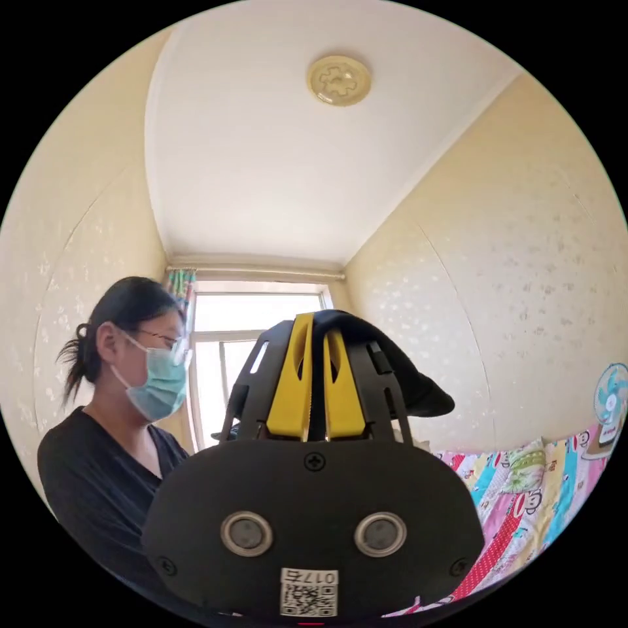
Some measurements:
What depth does the camera see the spot at [387, 328] at? In feet, please.
=> 5.8 feet.
